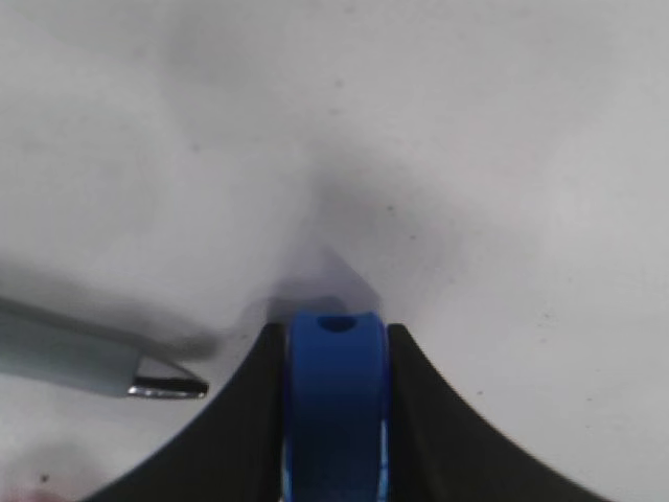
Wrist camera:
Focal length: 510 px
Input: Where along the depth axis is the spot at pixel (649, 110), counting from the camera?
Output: Roughly 12.1 centimeters.
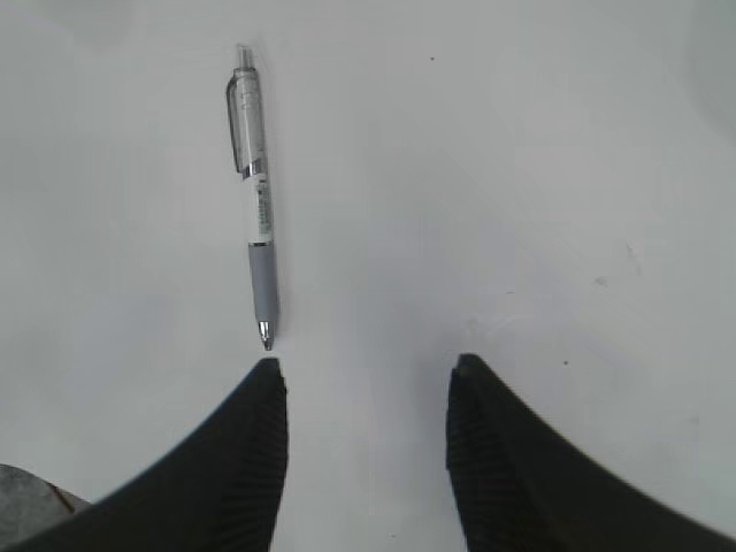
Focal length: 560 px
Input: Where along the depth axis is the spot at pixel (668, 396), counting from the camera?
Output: Roughly 27.7 centimeters.
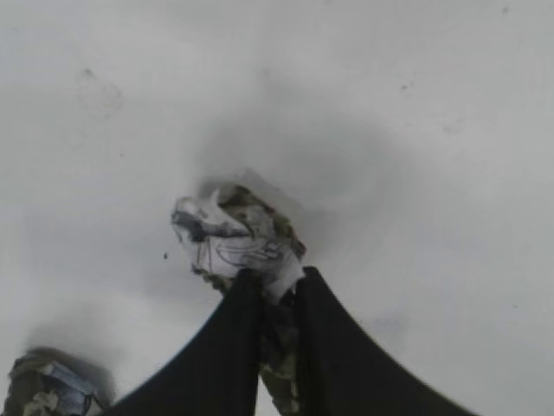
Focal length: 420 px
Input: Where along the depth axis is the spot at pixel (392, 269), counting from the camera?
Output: Roughly 13.7 centimeters.
